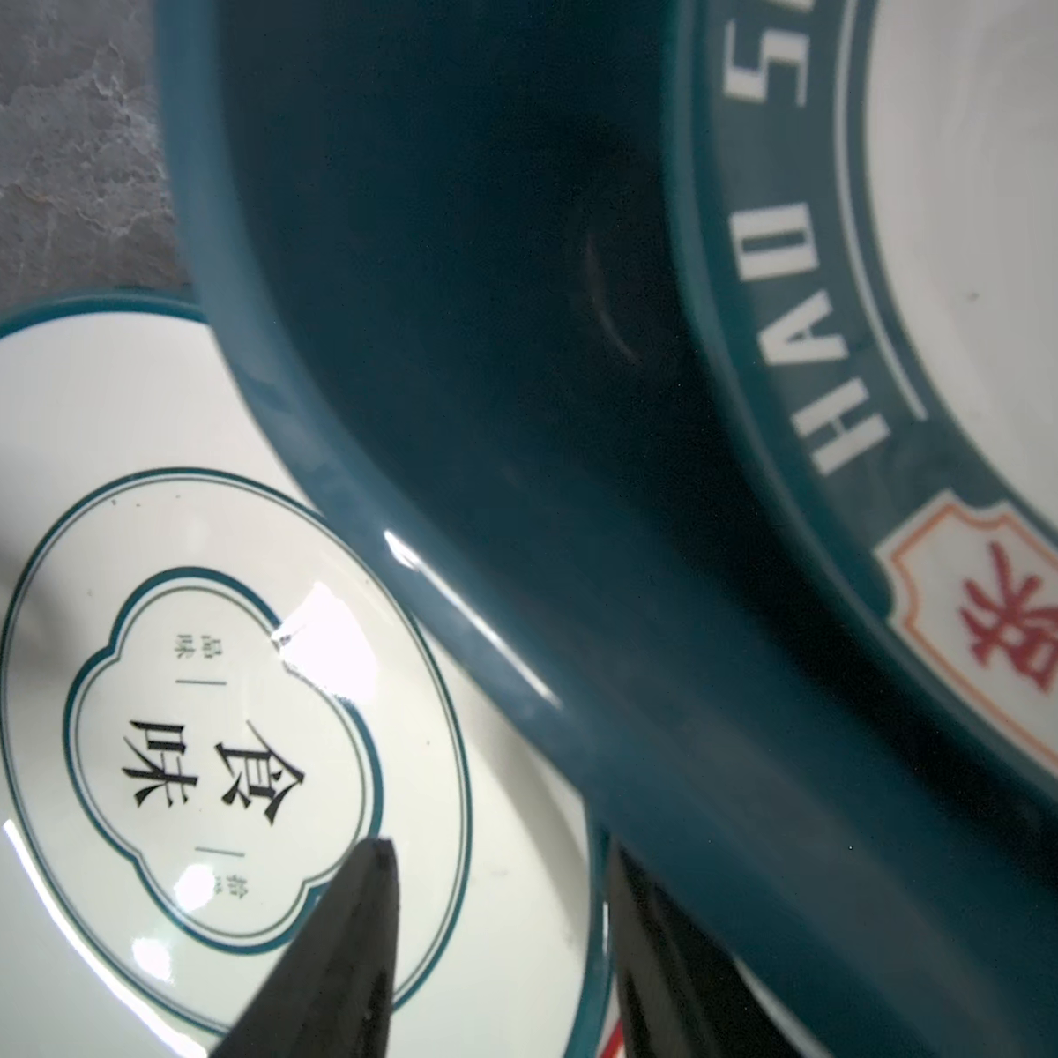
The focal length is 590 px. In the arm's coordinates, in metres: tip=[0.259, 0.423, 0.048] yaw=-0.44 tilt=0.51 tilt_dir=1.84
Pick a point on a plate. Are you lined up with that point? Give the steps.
Plate: at (97, 607)
Spot straight below the gripper: (523, 803)
Gap right in the image ≈ -0.104 m
Gap up in the image ≈ 0.027 m
Image right, in the arm's axes = (cos(yaw), sin(yaw)) = (cos(-0.44), sin(-0.44)) = (0.905, -0.426)
Image up, in the arm's axes = (-sin(yaw), cos(yaw)) = (0.426, 0.905)
Move = gap right · image right + gap up · image up = -0.104 · (0.905, -0.426) + 0.027 · (0.426, 0.905) = (-0.083, 0.069) m
Goal = tip + move = (0.259, 0.423) + (-0.083, 0.069) = (0.176, 0.492) m
Length of the move = √((-0.083)² + 0.069²) = 0.108 m
Lined up (within 0.02 m)? 0.108 ≥ 0.02, so no
